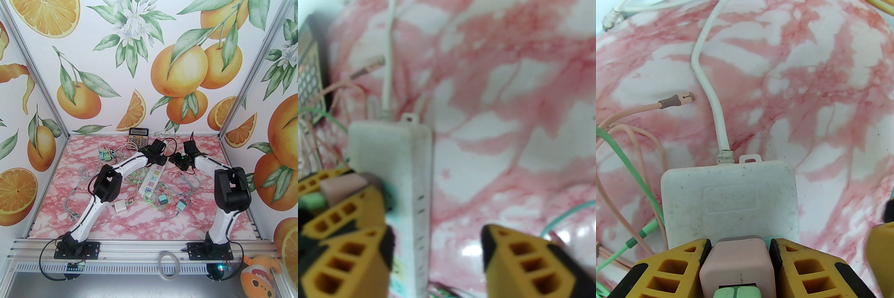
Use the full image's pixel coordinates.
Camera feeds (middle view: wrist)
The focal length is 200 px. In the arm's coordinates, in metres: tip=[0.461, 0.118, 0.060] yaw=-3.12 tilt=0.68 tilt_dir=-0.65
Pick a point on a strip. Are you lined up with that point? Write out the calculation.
Strip: pixel (391, 151)
Spot straight below the gripper: (481, 201)
Offset right in the image ≈ -0.057 m
Offset up in the image ≈ 0.037 m
Image right, in the arm's axes = (cos(yaw), sin(yaw)) = (cos(-3.12), sin(-3.12)) = (-1.000, -0.022)
Image up, in the arm's axes = (-sin(yaw), cos(yaw)) = (0.022, -1.000)
Move = offset right · image right + offset up · image up = -0.057 · (-1.000, -0.022) + 0.037 · (0.022, -1.000) = (0.058, -0.036) m
New position = tip + move = (0.461, 0.118) + (0.058, -0.036) = (0.519, 0.082) m
Length of the move = √(0.058² + (-0.036)²) = 0.068 m
Lined up (within 0.02 m)? 0.068 ≥ 0.02, so no
